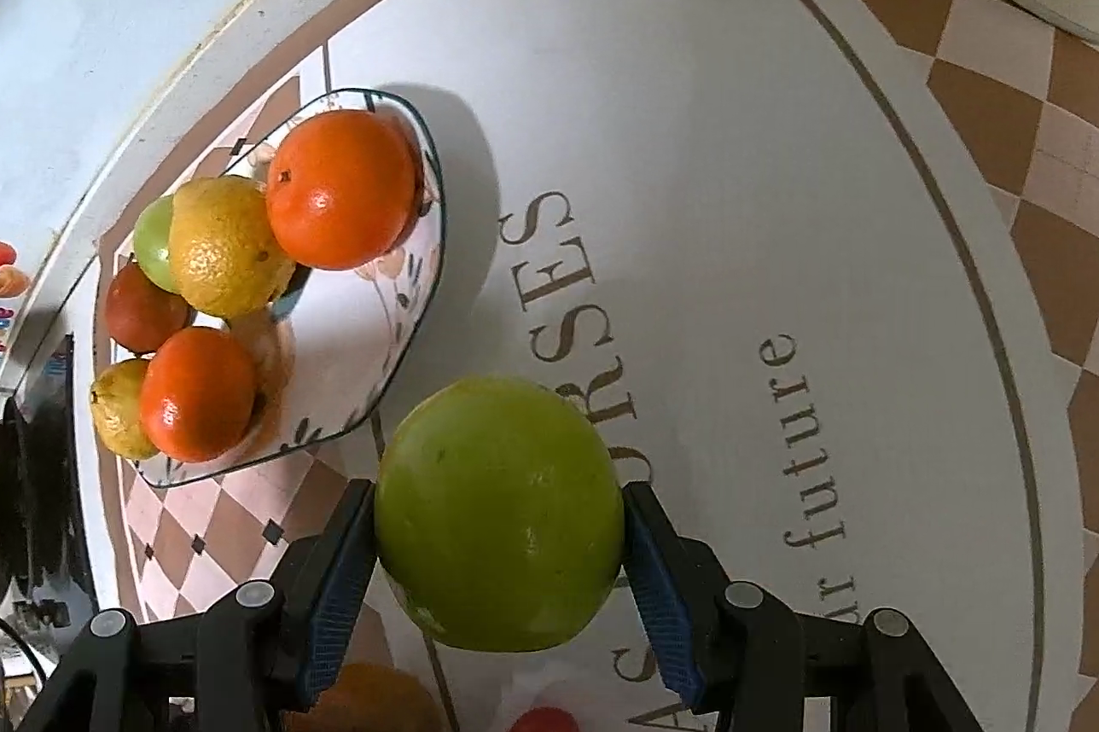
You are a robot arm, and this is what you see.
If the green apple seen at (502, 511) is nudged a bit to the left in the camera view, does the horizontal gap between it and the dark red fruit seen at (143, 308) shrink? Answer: Yes.
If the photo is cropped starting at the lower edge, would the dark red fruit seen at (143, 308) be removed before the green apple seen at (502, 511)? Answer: No.
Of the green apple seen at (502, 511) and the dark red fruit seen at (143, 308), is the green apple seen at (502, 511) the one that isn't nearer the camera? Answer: No.
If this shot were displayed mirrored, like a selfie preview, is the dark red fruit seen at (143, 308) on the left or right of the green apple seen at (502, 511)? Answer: Right.
